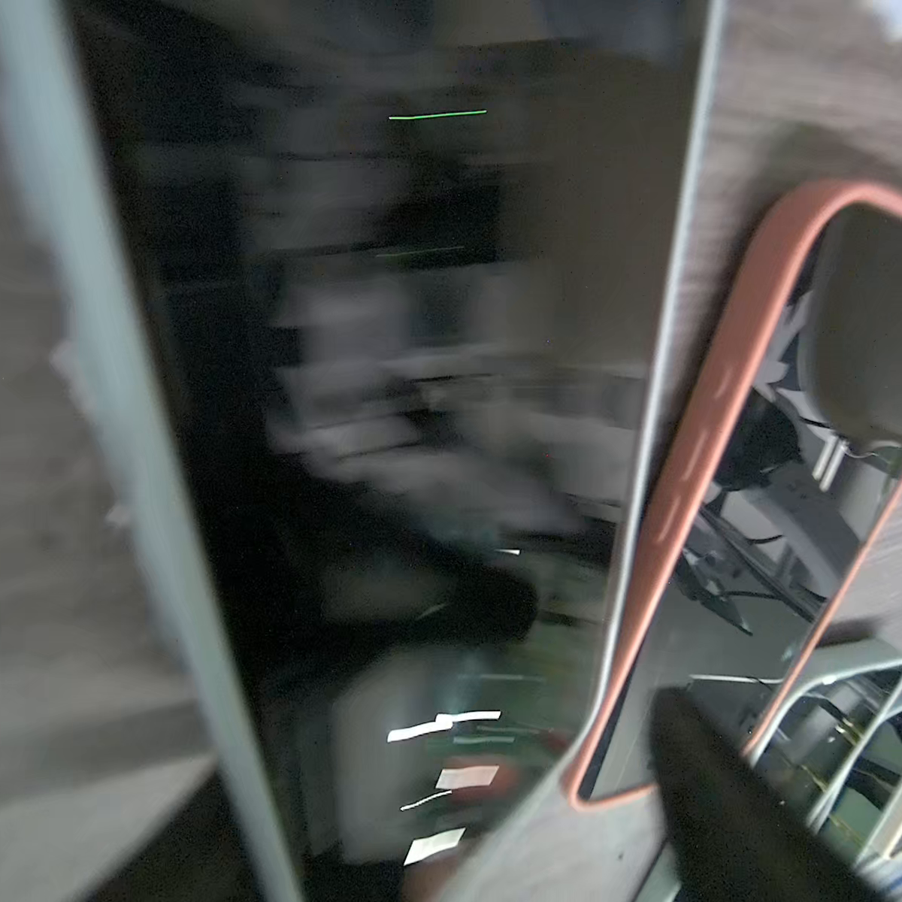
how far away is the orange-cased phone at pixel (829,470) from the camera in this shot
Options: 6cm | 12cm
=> 12cm
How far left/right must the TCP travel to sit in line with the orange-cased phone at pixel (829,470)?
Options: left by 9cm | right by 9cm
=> right by 9cm
